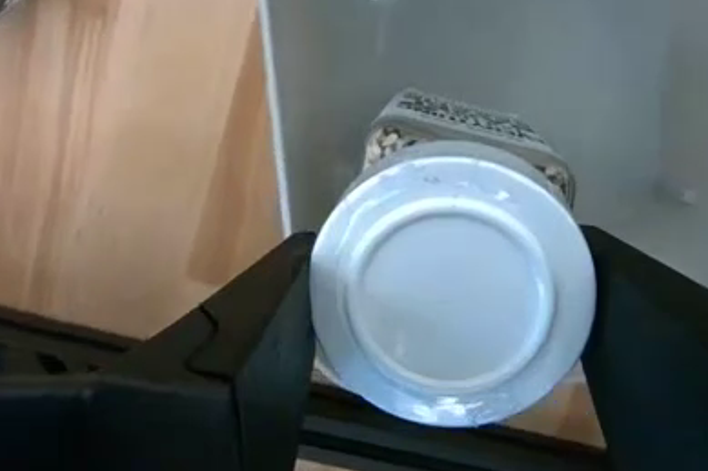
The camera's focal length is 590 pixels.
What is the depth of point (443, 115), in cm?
12.3
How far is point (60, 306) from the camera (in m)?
0.22
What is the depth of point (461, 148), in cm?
9.3
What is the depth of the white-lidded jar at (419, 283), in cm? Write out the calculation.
Physical size ≈ 4.3 cm
Opposite edges: (312, 283), (594, 283)
Apparent size = 594 − 312 = 282 px
Distance from the camera = focal length × physical size / apparent size = 590 × 4.3 / 282 = 9.0 cm
